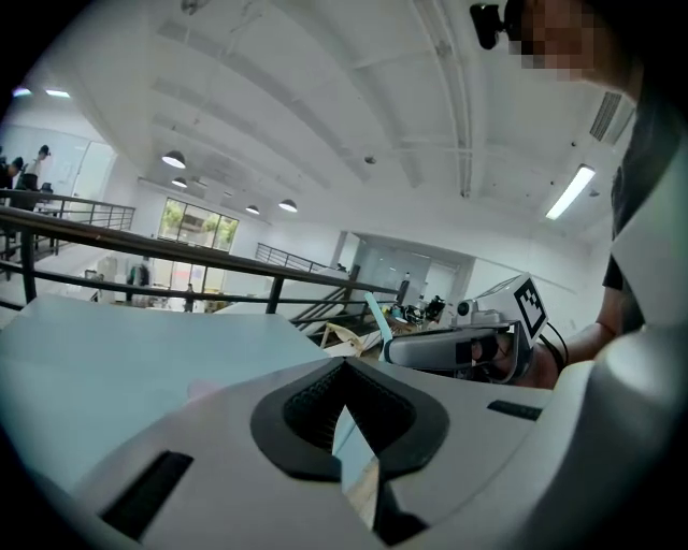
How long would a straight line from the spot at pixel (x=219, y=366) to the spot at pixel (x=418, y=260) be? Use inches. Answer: Roughly 208.3in
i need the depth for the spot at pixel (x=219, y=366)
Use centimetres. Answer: Roughly 39.9cm
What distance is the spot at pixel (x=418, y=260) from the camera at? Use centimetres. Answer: Roughly 482.2cm
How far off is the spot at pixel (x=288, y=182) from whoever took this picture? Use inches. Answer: Roughly 195.8in
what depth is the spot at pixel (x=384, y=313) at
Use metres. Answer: Roughly 2.122m
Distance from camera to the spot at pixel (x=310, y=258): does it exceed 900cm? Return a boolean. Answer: False
